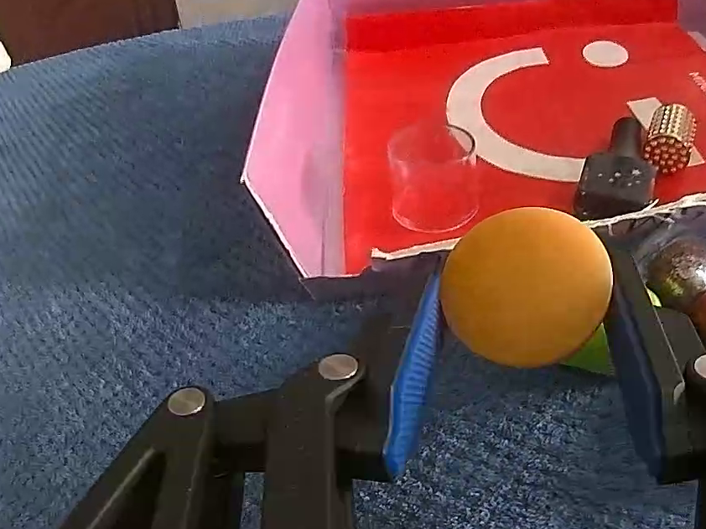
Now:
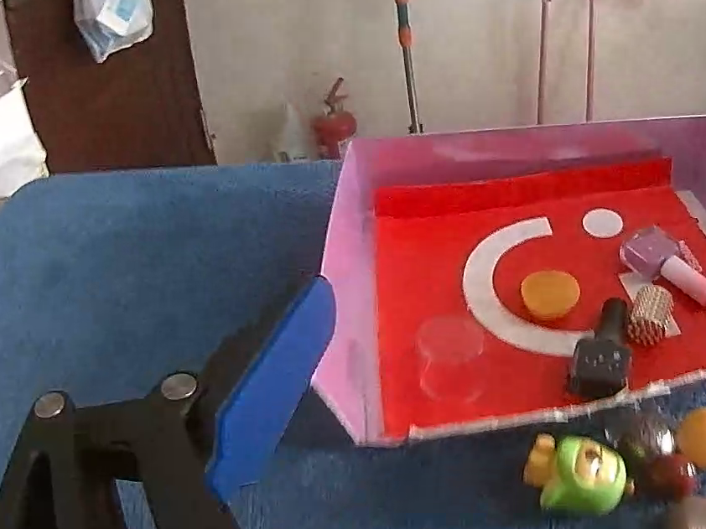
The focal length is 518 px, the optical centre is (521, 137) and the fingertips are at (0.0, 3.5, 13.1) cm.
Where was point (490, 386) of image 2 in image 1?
[479, 213]
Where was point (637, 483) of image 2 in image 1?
[678, 324]
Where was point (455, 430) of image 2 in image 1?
[432, 249]
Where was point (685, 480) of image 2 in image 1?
out of view
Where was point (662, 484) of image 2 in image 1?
out of view
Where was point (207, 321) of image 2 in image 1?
[150, 169]
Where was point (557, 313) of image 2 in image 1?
[558, 139]
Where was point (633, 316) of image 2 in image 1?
[651, 136]
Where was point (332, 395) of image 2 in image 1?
[272, 206]
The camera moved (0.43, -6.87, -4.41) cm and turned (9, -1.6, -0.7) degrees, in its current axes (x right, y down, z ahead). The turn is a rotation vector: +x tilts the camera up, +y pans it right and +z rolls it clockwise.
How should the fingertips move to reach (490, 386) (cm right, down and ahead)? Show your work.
In image 1: (479, 213)
Lens distortion: too large to triangulate
Estimated depth ≈ 26.5 cm
Right of the camera ≈ -1.8 cm
Down from the camera ≈ 13.9 cm
Offset = (right, down, depth) − fingertips = (-1.8, 13.9, 26.5) − (0.0, 3.5, 13.1) = (-1.8, 10.4, 13.4) cm
Would closing now pinch that exact spot? no
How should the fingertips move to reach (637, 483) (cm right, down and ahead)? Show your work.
In image 1: (678, 324)
Lens distortion: too large to triangulate
Estimated depth ≈ 20.7 cm
Right of the camera ≈ 5.7 cm
Down from the camera ≈ 16.9 cm
Offset = (right, down, depth) − fingertips = (5.7, 16.9, 20.7) − (0.0, 3.5, 13.1) = (5.7, 13.4, 7.6) cm
Would closing now pinch that exact spot? no
